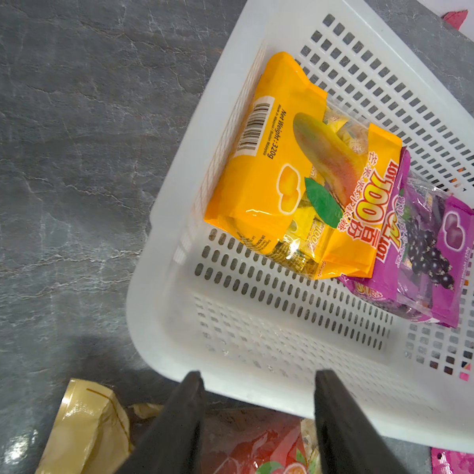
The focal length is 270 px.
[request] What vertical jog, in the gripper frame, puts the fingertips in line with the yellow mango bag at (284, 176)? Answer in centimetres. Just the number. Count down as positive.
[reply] -3.3
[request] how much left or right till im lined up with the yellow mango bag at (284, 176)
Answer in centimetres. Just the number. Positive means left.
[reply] -2.1
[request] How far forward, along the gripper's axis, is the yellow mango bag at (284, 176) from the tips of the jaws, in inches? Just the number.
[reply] 5.4
